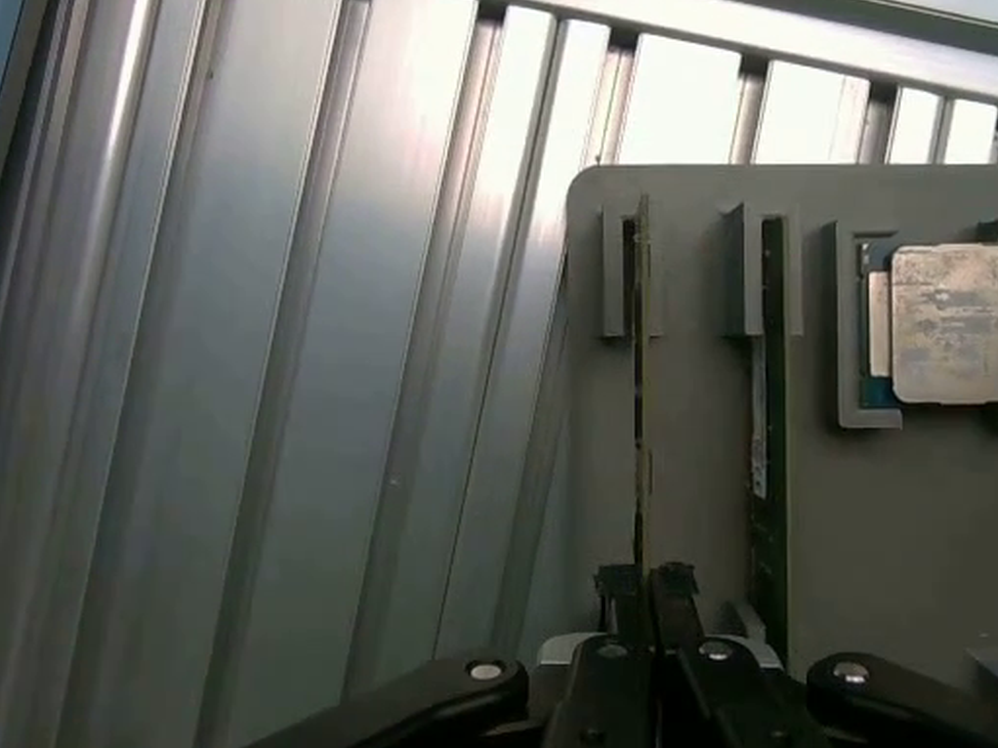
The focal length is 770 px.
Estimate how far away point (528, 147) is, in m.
0.228
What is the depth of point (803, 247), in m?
0.220
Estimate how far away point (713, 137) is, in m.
0.229
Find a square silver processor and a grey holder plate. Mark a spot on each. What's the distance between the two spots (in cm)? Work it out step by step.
Square silver processor: pixel (965, 321), depth ≈ 20.8 cm
Grey holder plate: pixel (901, 534), depth ≈ 22.0 cm
Difference across the image ≈ 6.2 cm
Depth difference = 22.0 - 20.8 = 1.2 cm
Total distance = √(difference across the image² + depth difference²) = √(6.2² + 1.2²) = 6.3 cm
